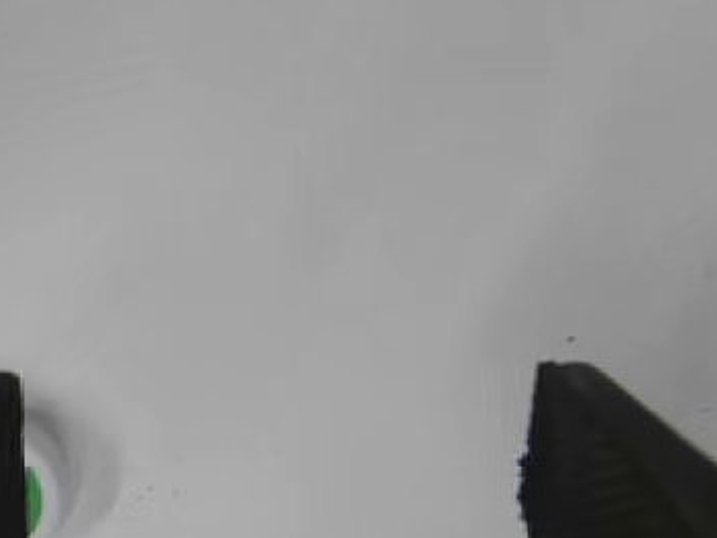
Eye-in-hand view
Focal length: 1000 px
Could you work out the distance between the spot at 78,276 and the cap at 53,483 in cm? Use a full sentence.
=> distance from the spot at 78,276 to the cap at 53,483 is roughly 4.4 centimeters
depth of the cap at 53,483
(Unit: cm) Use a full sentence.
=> Seen from the camera, the cap at 53,483 lies at a depth of 21.1 centimeters.
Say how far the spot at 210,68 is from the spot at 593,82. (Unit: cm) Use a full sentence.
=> Taking depth into account, the spot at 210,68 and the spot at 593,82 are 8.2 centimeters apart.
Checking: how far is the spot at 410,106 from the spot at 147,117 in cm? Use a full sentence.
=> The straight-line distance between the spot at 410,106 and the spot at 147,117 is 5.6 centimeters.
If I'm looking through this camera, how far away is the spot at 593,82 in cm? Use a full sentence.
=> The camera sees the spot at 593,82 at a depth of 21.7 centimeters.
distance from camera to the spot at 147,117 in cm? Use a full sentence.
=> Looking through the camera, the spot at 147,117 is about 21.0 centimeters away.
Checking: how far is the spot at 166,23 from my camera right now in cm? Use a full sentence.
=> The camera's distance to the spot at 166,23 comes out to 20.8 centimeters.
